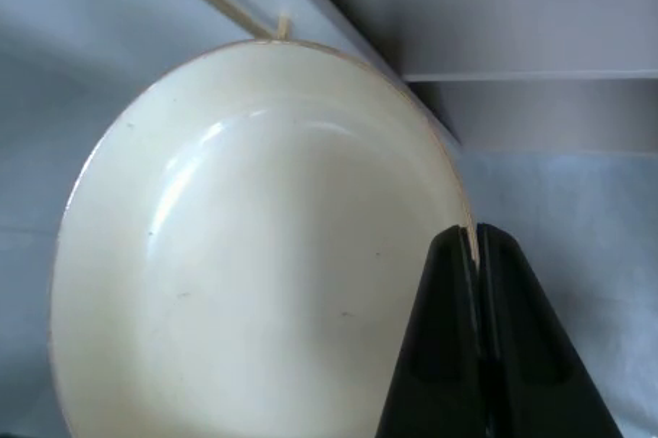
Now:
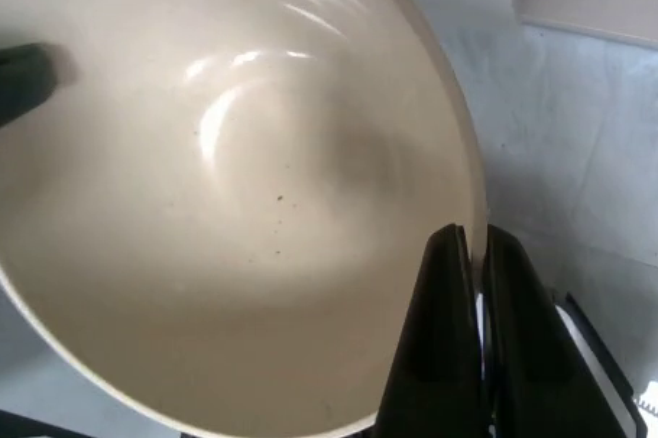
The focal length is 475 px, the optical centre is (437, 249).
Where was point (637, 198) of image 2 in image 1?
[572, 252]
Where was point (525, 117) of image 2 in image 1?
[485, 210]
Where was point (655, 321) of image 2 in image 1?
[605, 340]
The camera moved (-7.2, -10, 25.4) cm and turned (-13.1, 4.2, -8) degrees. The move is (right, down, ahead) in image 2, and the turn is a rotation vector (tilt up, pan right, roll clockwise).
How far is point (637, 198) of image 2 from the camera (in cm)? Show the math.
Same point in image 1: (572, 252)
Lens distortion: small
Corrected for the turn = (572, 252) rotated by (13.1, -4.2, 8) degrees = (543, 160)
Parallax in x = 543 - 637 = -94 px
Pixels from centre = 543 - 437 = 106 px
Depth = (focal length × move right - pixels from centre × move ahead) / parallax = (475 × (-7.2) - 106 × 25.4) / (-94) = (-3420 - 2692.4) / (-94) = -6112.4 / (-94) = 65.0 cm
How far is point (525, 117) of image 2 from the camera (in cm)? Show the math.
Same point in image 1: (485, 210)
Lens distortion: small
Corrected for the turn = (485, 210) rotated by (13.1, -4.2, 8) degrees = (464, 102)
Parallax in x = 464 - 525 = -61 px
Pixels from centre = 464 - 437 = 27 px
Depth = (focal length × move right - pixels from centre × move ahead) / parallax = (475 × (-7.2) - 27 × 25.4) / (-61) = (-3420 - 685.8) / (-61) = -4105.8 / (-61) = 67.3 cm
